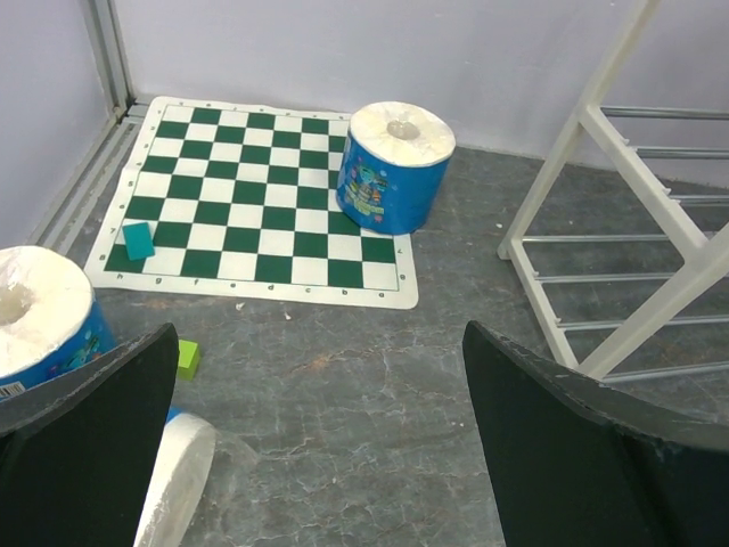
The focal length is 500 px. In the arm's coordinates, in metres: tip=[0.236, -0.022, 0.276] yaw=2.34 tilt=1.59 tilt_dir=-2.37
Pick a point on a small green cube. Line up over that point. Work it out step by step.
Small green cube: at (190, 347)
Spot straight below the gripper: (287, 545)
Error right in the image ≈ -0.089 m
Error up in the image ≈ 0.145 m
Image right, in the arm's axes = (cos(yaw), sin(yaw)) = (cos(2.34), sin(2.34)) = (-0.696, 0.718)
Image up, in the arm's axes = (-sin(yaw), cos(yaw)) = (-0.718, -0.696)
Move = error right × image right + error up × image up = -0.089 × (-0.696, 0.718) + 0.145 × (-0.718, -0.696) = (-0.042, -0.165) m
New position = tip + move = (0.236, -0.022) + (-0.042, -0.165) = (0.194, -0.187) m
Distance to move = √((-0.042)² + (-0.165)²) = 0.170 m
Lined up before moving (within 0.02 m)? 0.170 ≥ 0.02, so no
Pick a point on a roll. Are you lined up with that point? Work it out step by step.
Roll: at (9, 327)
Spot straight below the gripper: (287, 545)
Error right in the image ≈ -0.192 m
Error up in the image ≈ 0.104 m
Image right, in the arm's axes = (cos(yaw), sin(yaw)) = (cos(2.34), sin(2.34)) = (-0.696, 0.718)
Image up, in the arm's axes = (-sin(yaw), cos(yaw)) = (-0.718, -0.696)
Move = error right × image right + error up × image up = -0.192 × (-0.696, 0.718) + 0.104 × (-0.718, -0.696) = (0.059, -0.210) m
New position = tip + move = (0.236, -0.022) + (0.059, -0.210) = (0.295, -0.232) m
Distance to move = √(0.059² + (-0.210)²) = 0.218 m
Lined up (within 0.02 m)? 0.218 ≥ 0.02, so no
